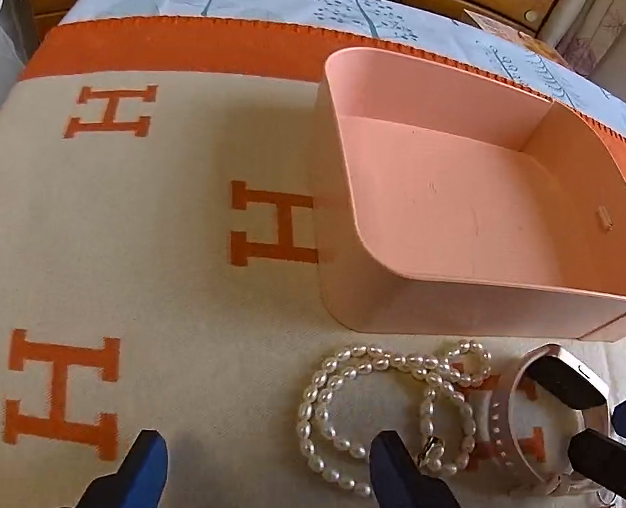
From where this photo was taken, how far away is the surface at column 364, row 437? 0.135m.
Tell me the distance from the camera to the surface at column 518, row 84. 0.305m.
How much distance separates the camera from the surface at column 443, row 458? 0.137m.
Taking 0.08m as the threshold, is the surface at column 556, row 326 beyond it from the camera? Yes.
